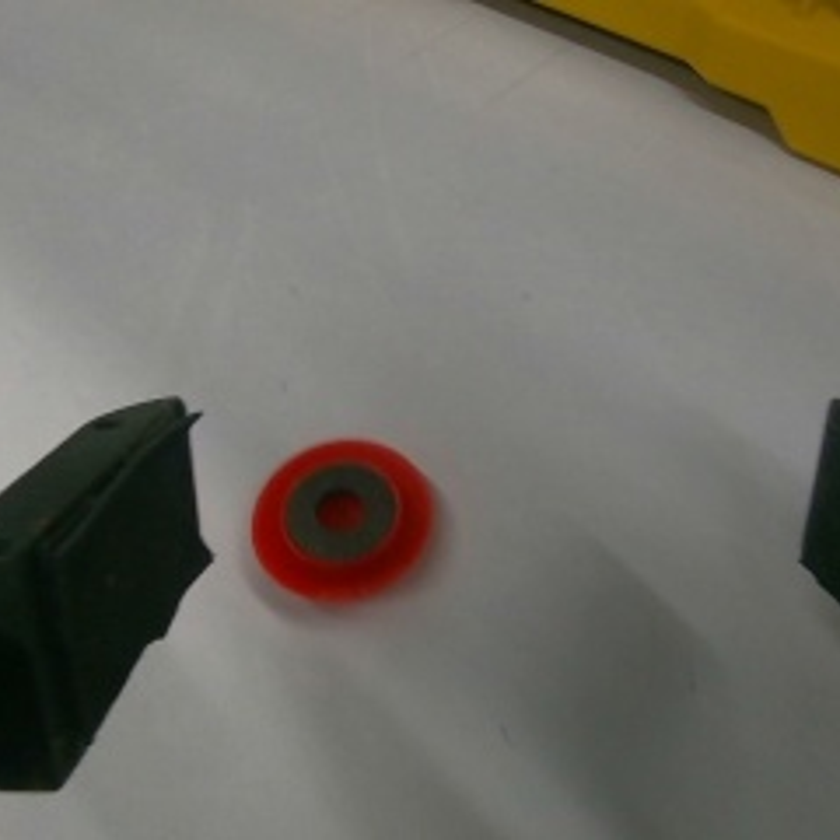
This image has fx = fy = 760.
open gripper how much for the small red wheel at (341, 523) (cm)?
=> Probably around 2.8 centimeters.
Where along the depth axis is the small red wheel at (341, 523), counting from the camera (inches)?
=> Maybe 4.8 inches.
